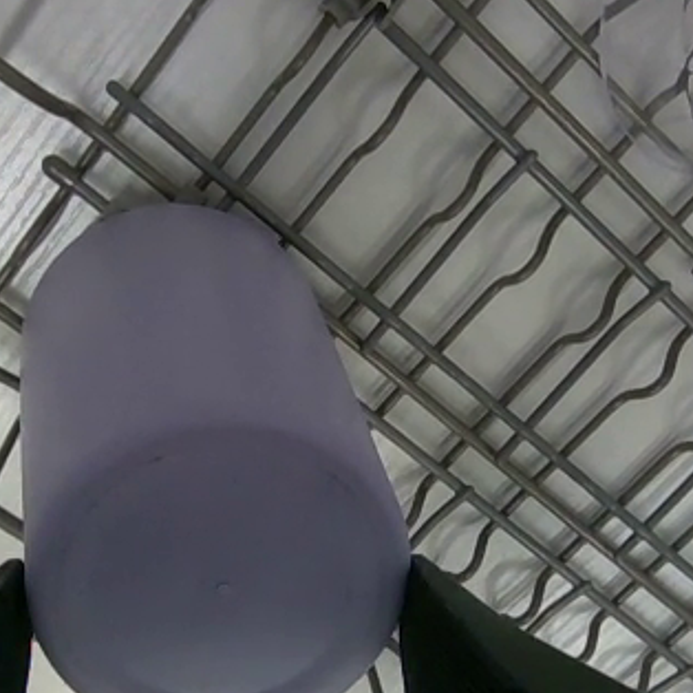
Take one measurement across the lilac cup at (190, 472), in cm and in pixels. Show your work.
Actual span ≈ 5.6 cm
Opposite edges: (23, 480), (380, 464)
Span in pixels = √((380 - 23)² + (480 - 464)²) = 357 px
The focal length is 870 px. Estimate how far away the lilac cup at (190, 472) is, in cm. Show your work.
Depth = focal length · actual span / span in pixels = 870 · 5.6 / 357 = 13.6 cm
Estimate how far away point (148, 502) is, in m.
0.125
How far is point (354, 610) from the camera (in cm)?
13.6
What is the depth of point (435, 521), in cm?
28.5
